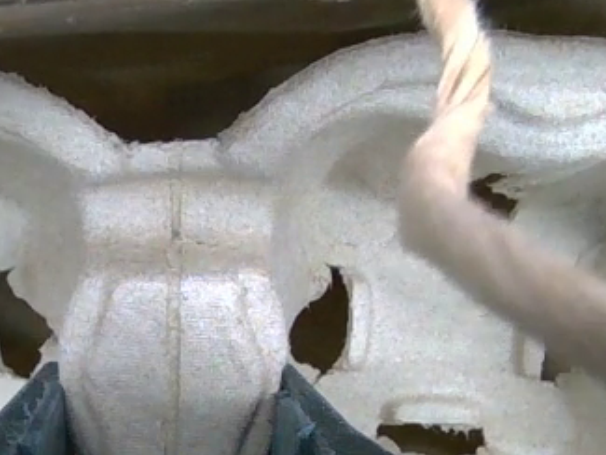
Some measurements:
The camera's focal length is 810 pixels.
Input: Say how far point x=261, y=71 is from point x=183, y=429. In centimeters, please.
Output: 6.8
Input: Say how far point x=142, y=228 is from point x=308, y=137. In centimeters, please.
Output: 2.8
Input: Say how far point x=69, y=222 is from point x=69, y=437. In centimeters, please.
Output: 3.5
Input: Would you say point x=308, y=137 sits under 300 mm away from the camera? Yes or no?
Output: yes
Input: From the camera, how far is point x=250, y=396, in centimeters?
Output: 12.2
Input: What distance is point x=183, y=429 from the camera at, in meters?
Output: 0.122
